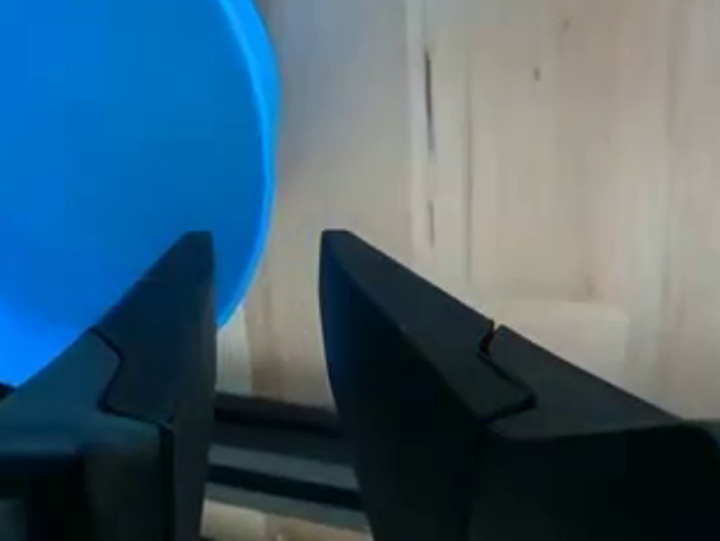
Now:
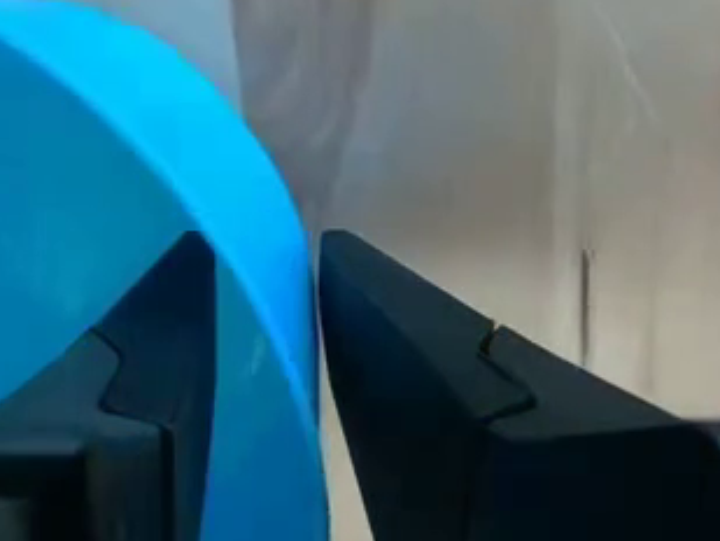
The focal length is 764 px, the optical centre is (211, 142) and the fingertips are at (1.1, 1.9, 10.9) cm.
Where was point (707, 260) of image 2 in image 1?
[498, 53]
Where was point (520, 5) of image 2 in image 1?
out of view
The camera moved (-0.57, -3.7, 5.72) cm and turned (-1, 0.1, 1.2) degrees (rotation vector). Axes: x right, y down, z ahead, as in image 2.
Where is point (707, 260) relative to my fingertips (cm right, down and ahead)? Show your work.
Same point in image 1: (498, 53)
Lens distortion: small
Corrected for the turn = (498, 53) rotated by (1, -0.1, -1.2) degrees = (495, 34)
Disparity in y = 34 - 260 = -226 px
Pixels from centre = 34 - 142 = -108 px
Depth = (focal length * move down - pixels from centre * move ahead) / disparity = (764 * (-3.7) - (-108) * 5.72) / (-226) = (-2826.8 - (-617.76)) / (-226) = -2209.04 / (-226) = 9.8 cm
Right of the camera = (x - centre x) * depth / focal length = (707 - 211) * 9.8 / 764 = 6.4 cm
Down from the camera = (y - centre y) * depth / focal length = (260 - 142) * 9.8 / 764 = 1.5 cm
From the fingertips = (right, down, depth) - fingertips = (6.4, 1.5, 9.8) - (1.1, 1.9, 10.9) = (5.3, -0.4, -1.1) cm
Between the fingers? no
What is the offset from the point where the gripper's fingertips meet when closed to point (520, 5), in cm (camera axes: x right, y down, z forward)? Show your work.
Same point in image 1: out of view, so can't triangulate
Depth: about 9.4 cm
Right of the camera = (x - centre x) * depth / focal length = (520 - 211) * 9.4 / 764 = 3.8 cm
Down from the camera = (y - centre y) * depth / focal length = (5 - 142) * 9.4 / 764 = -1.7 cm
From the fingertips = (right, down, depth) - fingertips = (3.8, -1.7, 9.4) - (1.1, 1.9, 10.9) = (2.7, -3.6, -1.5) cm
Between the fingers? no
